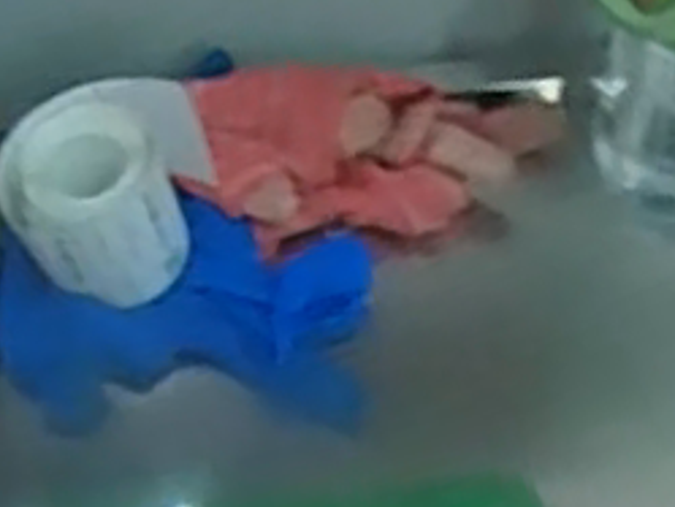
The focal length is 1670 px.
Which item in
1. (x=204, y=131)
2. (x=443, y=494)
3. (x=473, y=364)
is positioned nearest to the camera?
(x=443, y=494)

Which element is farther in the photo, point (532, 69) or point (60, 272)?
point (532, 69)

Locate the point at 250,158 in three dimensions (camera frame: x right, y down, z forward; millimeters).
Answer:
(-38, -42, 730)

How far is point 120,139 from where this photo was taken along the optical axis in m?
0.707

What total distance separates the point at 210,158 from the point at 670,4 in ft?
0.721

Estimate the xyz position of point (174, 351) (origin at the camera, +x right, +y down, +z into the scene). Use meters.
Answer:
(-0.069, 0.041, 0.703)

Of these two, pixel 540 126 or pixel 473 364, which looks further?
pixel 473 364

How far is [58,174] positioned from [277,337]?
4.62 inches

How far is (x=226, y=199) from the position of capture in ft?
2.391

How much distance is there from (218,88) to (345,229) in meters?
0.087

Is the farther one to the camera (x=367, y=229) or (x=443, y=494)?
(x=367, y=229)

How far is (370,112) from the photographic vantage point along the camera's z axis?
740 mm

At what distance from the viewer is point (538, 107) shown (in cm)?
77.8

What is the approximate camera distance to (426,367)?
0.890m

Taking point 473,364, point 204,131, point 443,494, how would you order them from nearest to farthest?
point 443,494, point 204,131, point 473,364

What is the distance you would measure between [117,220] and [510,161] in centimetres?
18.4

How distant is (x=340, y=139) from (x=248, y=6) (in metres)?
0.155

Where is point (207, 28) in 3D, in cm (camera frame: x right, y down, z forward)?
(-6.9, -11.9, 87.9)

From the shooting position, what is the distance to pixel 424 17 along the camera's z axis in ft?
2.836

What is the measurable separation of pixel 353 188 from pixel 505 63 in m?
0.111

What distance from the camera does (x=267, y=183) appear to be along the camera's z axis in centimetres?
72.7

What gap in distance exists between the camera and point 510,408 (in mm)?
917

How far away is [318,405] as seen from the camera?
2.244 ft
